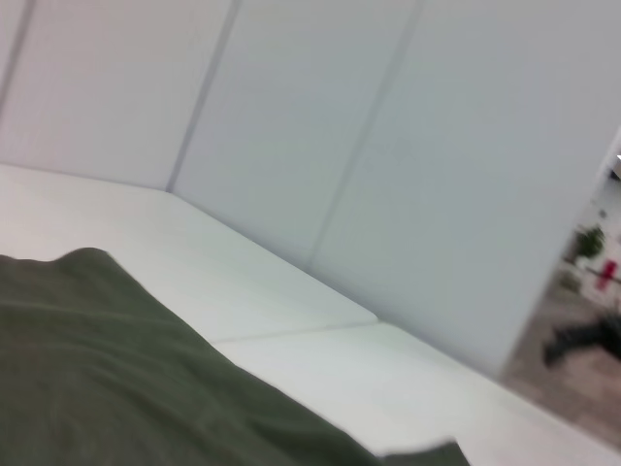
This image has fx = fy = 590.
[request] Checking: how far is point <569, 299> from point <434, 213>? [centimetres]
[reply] approximately 578.1 centimetres
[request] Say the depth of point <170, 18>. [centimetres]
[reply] approximately 112.6 centimetres
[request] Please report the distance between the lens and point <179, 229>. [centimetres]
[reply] approximately 105.4 centimetres
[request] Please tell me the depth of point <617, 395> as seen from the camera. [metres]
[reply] approximately 4.136 metres
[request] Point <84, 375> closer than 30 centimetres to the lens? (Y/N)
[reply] N
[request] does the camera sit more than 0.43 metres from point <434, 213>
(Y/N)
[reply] Y
